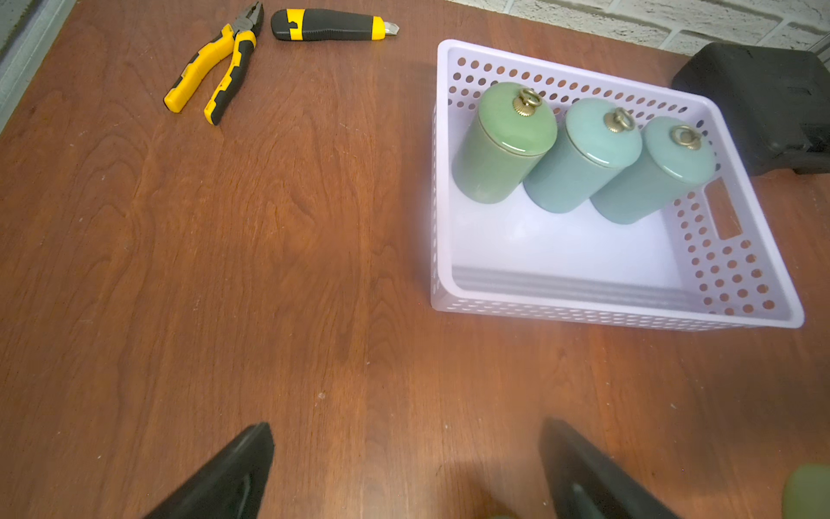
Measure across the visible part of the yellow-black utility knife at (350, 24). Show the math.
Real span: about 16.0 cm
Opposite edges: (271, 24), (396, 24)
Apparent span = 396 - 271 = 125 px
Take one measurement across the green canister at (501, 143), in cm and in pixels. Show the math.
Real span: about 7.3 cm
Opposite edges: (468, 129), (539, 160)
Apparent span = sqrt((539 - 468)^2 + (160 - 129)^2) = 77 px
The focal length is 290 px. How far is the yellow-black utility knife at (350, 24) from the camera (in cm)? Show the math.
Depth = focal length * real span / apparent span = 290 * 16.0 / 125 = 37.1 cm
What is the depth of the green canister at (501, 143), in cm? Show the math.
Depth = focal length * real span / apparent span = 290 * 7.3 / 77 = 27.5 cm
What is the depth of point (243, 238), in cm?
27.6
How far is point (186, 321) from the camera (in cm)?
24.5
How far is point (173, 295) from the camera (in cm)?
25.0
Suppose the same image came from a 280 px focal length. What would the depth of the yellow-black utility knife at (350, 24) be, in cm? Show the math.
Depth = focal length * real span / apparent span = 280 * 16.0 / 125 = 35.8 cm
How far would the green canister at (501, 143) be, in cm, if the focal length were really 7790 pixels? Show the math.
Depth = focal length * real span / apparent span = 7790 * 7.3 / 77 = 738.5 cm
